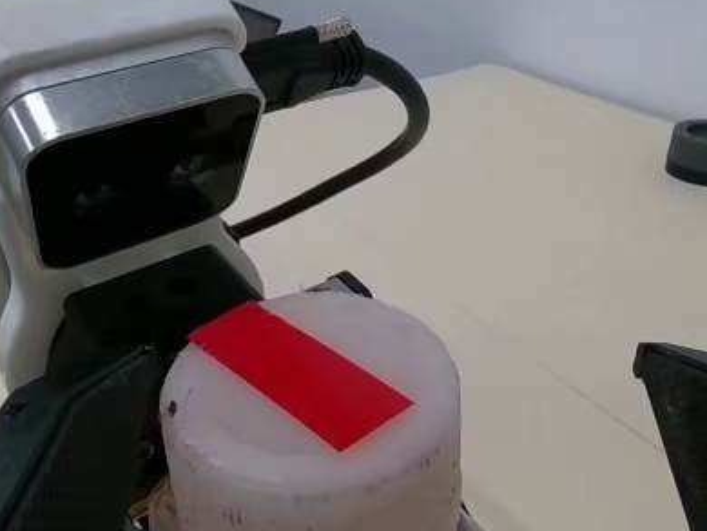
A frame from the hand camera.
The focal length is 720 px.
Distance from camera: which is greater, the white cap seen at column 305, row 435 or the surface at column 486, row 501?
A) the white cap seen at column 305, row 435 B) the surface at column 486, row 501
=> B
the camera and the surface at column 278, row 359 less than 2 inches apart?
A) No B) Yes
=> A
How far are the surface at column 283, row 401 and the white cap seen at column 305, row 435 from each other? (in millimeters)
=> 7 millimeters.
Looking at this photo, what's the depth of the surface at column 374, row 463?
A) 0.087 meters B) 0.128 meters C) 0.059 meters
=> A
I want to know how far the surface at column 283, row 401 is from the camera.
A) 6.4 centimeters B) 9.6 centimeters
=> B
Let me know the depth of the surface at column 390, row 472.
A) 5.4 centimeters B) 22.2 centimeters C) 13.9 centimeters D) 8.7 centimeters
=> D
